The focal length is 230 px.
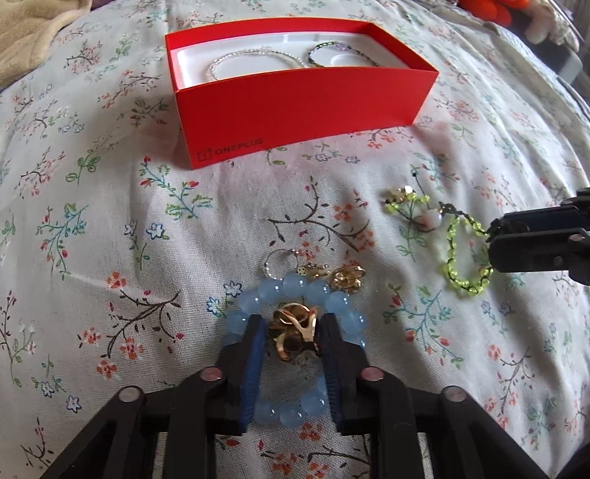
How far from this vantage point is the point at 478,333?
127 millimetres

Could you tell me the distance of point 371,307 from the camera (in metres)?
0.13

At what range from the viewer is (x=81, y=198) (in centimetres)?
12.7

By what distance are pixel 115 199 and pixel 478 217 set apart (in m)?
0.23

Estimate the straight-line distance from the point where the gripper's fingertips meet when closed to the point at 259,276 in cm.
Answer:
2.7

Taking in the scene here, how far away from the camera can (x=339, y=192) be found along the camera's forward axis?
0.15 m

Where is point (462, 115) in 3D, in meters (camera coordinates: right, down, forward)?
(0.169, -0.135, 0.213)

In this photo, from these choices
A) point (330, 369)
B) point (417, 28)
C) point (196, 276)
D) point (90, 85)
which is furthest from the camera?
point (417, 28)

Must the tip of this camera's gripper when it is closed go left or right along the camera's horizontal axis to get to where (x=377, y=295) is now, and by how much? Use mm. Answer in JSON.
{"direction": "right", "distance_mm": 42}

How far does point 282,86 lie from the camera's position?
0.409 feet

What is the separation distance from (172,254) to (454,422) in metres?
0.13

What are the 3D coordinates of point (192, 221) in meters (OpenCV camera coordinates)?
(-0.054, -0.014, 0.135)

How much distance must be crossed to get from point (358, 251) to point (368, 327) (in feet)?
0.13

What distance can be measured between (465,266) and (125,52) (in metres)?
0.39

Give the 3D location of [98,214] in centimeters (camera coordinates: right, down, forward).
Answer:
(-11.3, -1.9, 12.5)

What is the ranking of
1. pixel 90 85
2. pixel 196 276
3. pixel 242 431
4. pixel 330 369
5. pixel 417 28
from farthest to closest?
pixel 417 28 → pixel 90 85 → pixel 196 276 → pixel 330 369 → pixel 242 431

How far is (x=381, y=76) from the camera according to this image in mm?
139

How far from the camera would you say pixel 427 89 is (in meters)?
0.16

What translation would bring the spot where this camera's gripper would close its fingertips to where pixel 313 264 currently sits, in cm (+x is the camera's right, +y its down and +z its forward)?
(0.9, -2.7, 0.5)

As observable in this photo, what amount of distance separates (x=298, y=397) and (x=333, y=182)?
4.57 inches

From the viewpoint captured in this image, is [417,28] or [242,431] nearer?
[242,431]

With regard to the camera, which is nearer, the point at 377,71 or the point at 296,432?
the point at 296,432

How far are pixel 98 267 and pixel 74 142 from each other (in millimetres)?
119

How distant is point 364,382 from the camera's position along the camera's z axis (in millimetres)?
73

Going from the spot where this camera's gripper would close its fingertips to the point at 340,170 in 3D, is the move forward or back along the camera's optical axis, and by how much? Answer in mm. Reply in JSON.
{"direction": "forward", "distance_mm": 28}

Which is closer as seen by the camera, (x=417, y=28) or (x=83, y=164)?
(x=83, y=164)

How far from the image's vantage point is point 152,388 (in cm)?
9.7
